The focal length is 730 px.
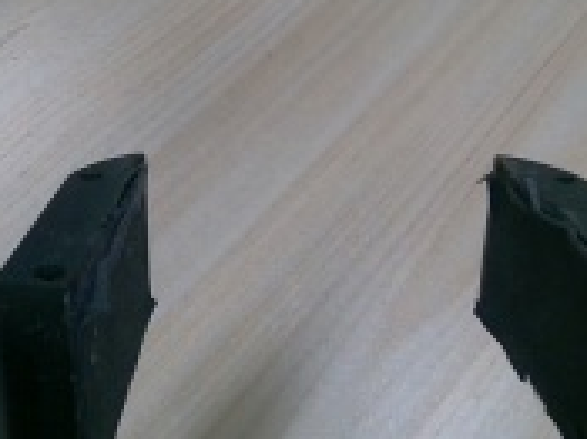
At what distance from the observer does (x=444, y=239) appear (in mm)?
173

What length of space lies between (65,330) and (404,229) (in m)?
0.111

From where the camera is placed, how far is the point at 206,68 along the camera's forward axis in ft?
0.572

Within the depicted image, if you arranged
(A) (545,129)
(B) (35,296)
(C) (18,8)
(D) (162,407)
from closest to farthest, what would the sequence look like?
(B) (35,296)
(D) (162,407)
(C) (18,8)
(A) (545,129)

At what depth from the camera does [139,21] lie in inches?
6.88

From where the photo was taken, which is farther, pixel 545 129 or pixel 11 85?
pixel 545 129

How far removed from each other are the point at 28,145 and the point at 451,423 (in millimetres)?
109

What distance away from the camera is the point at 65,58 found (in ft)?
0.547

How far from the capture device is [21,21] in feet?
0.549

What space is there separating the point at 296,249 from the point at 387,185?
0.028 m

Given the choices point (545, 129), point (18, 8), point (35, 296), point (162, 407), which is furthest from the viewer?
point (545, 129)

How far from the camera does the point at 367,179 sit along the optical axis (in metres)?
0.174

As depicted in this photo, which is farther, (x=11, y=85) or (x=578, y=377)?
(x=11, y=85)

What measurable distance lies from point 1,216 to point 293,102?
73mm

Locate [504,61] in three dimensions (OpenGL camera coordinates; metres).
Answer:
(0.056, 0.042, -0.196)

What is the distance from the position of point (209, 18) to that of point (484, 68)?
2.91 inches

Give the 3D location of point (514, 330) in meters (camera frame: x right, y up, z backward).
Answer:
(0.028, -0.014, -0.096)

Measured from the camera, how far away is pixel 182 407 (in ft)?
0.480

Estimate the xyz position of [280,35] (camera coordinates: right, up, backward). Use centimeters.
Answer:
(-0.4, 4.7, -18.3)

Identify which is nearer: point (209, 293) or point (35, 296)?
point (35, 296)

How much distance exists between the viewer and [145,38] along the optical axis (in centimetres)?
17.4

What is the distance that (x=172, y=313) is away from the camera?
152 millimetres

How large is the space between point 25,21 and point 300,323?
0.096 m
